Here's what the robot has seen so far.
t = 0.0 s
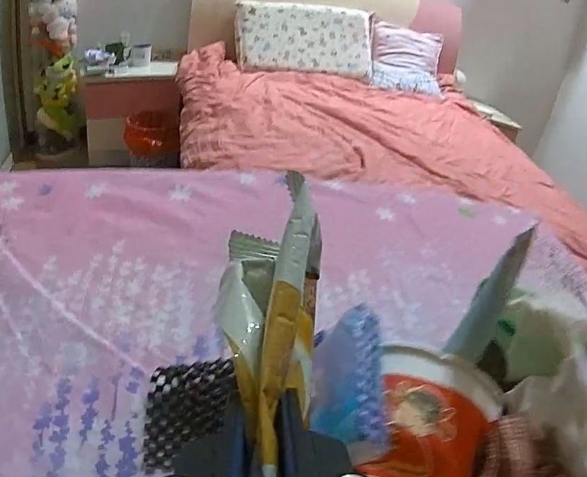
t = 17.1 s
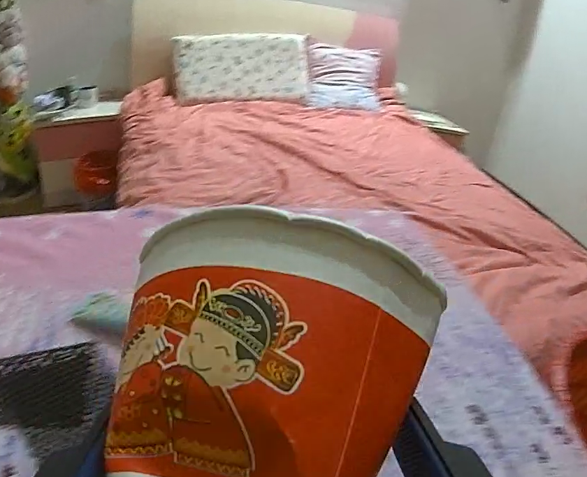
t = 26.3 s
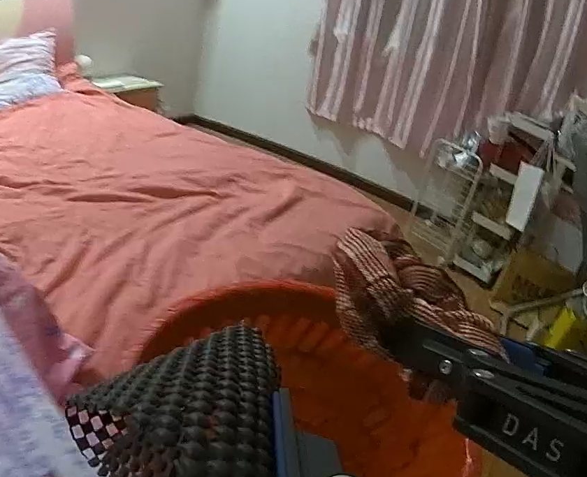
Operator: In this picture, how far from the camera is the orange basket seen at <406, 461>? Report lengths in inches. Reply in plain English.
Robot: Judging by eye, the orange basket seen at <406, 461> is 13.4 inches from the camera.
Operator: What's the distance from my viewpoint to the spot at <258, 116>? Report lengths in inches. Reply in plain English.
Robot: The range from the camera to the spot at <258, 116> is 111.6 inches.
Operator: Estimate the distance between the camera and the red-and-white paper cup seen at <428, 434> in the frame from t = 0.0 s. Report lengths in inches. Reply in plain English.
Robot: In camera coordinates, the red-and-white paper cup seen at <428, 434> in the frame from t = 0.0 s has a depth of 6.5 inches.
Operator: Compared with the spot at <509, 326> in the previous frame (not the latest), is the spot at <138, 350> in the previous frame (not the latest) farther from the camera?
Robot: no
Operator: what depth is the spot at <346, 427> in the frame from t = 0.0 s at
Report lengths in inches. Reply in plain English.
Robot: Relative to the camera, the spot at <346, 427> in the frame from t = 0.0 s sits at a depth of 6.1 inches.
